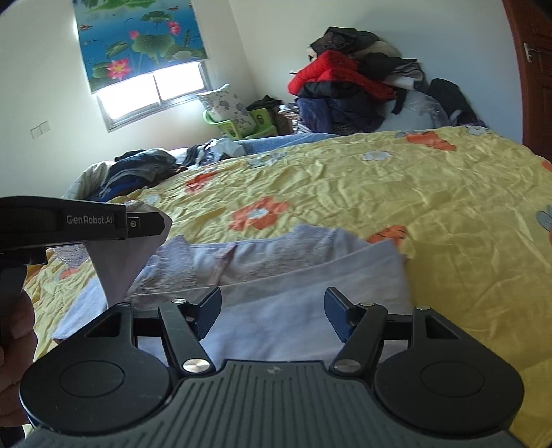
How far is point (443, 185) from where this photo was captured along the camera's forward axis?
1.033ft

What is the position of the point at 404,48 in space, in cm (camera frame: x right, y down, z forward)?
(97.5, -134.8, 135.5)

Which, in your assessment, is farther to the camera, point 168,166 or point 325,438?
point 168,166

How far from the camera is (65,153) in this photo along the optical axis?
1.528m

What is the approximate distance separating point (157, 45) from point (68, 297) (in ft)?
8.051

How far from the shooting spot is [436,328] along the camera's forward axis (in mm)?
71

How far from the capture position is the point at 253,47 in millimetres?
2282

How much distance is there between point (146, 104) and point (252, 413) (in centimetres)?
250.0

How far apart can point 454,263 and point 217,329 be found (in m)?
0.229

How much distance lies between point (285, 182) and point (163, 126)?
81.74 inches

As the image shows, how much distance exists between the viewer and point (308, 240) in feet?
0.961

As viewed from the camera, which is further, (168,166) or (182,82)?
(182,82)

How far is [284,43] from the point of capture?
2.013 meters

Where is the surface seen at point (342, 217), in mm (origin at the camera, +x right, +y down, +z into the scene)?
(91, -17, 324)

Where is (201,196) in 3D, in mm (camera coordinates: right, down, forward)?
(-152, -74, 540)

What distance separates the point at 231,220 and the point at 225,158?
1.625 feet

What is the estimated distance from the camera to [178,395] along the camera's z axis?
0.045 m

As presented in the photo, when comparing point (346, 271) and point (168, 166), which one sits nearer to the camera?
point (346, 271)

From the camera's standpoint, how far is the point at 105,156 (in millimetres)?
1783

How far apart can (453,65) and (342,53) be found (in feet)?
2.777

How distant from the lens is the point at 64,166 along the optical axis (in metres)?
1.548

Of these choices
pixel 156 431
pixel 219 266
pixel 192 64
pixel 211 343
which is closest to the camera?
pixel 156 431

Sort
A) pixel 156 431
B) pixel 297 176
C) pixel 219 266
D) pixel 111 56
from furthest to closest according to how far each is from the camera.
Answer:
pixel 111 56 > pixel 297 176 > pixel 219 266 > pixel 156 431
